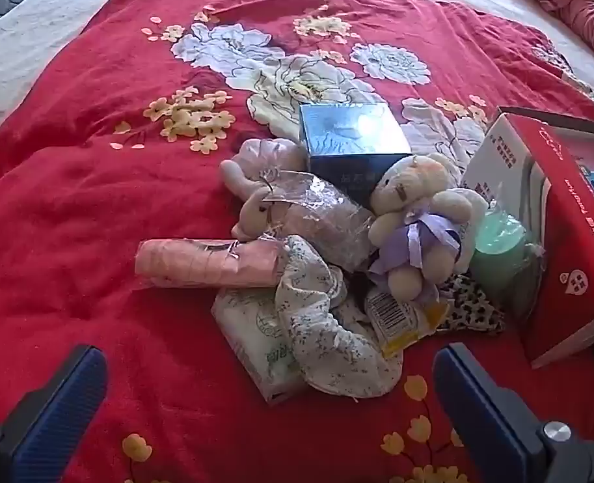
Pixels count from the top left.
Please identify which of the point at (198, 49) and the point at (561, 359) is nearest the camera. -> The point at (561, 359).
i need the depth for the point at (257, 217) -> 11 inches.
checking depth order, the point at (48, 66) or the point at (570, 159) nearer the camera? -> The point at (570, 159).
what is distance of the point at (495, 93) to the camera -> 18 inches.
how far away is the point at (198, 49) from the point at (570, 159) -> 17 inches.
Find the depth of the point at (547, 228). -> 9 inches.
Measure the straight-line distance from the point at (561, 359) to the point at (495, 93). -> 14 inches.
